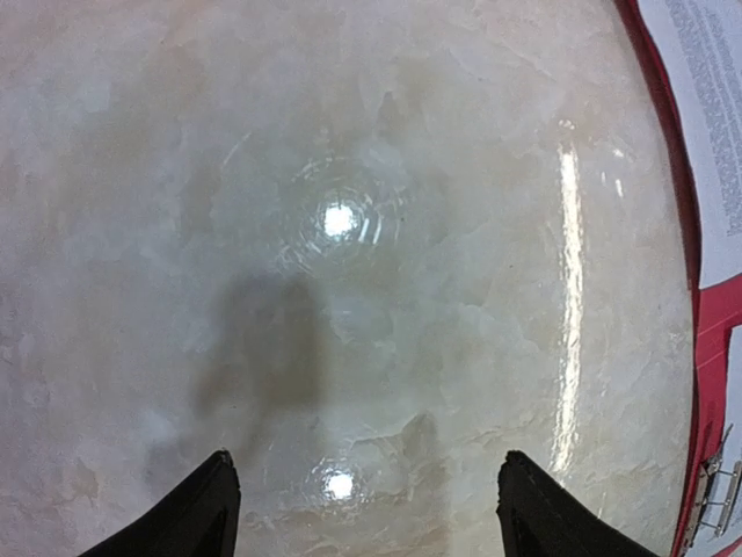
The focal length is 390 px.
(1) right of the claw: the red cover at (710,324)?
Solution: yes
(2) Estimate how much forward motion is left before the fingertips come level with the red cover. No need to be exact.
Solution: 8 cm
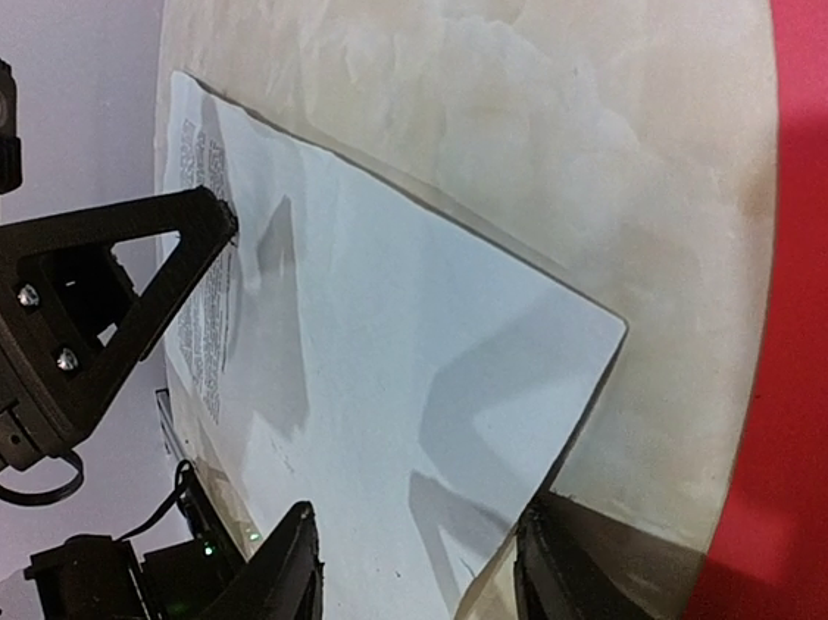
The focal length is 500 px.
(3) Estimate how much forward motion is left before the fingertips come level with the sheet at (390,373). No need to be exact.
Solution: 4 cm
